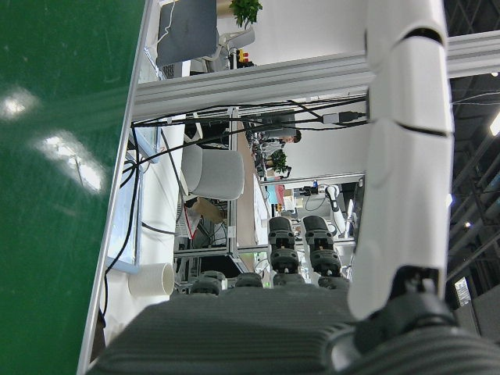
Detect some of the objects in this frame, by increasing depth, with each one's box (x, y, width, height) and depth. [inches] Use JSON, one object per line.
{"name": "white paper roll", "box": [128, 263, 46, 33], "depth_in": 35.9}
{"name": "white chair", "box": [180, 145, 65, 55], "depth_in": 81.1}

